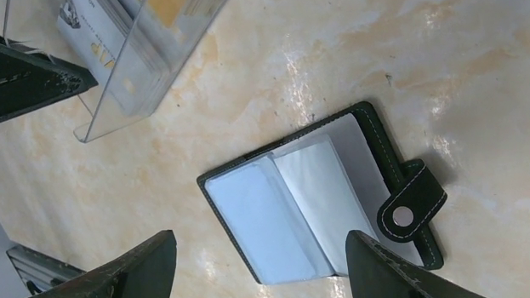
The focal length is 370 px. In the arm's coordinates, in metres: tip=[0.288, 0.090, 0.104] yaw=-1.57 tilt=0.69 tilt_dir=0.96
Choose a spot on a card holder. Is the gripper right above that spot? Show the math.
Card holder: pixel (399, 193)
Going straight down, the gripper lands at: (347, 162)
Offset right in the picture ≈ 0.035 m
Offset up in the picture ≈ -0.003 m
Picture right, in the arm's axes = (cos(yaw), sin(yaw)) = (cos(-1.57), sin(-1.57)) = (0.001, -1.000)
Picture up, in the arm's axes = (-sin(yaw), cos(yaw)) = (1.000, 0.001)
Move = offset right × picture right + offset up × picture up = 0.035 × (0.001, -1.000) + (-0.003) × (1.000, 0.001) = (-0.003, -0.035) m
New position = tip + move = (0.288, 0.090) + (-0.003, -0.035) = (0.285, 0.055) m
Distance to move = √((-0.003)² + (-0.035)²) = 0.035 m
Lined up (within 0.02 m)? 0.035 ≥ 0.02, so no
